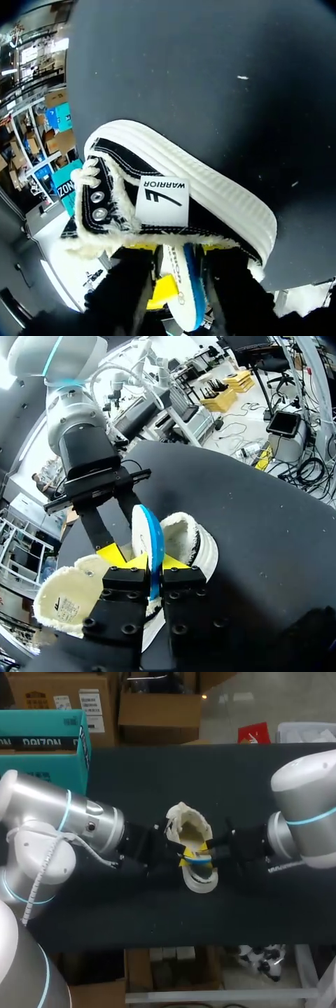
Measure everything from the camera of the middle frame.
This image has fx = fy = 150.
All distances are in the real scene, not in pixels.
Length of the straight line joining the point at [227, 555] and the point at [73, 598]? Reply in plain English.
Looks like 17.1 cm.

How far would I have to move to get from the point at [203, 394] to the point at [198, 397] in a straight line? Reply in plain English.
My estimate is 16.4 cm.

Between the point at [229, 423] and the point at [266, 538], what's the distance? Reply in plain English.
Estimated: 183.4 cm.

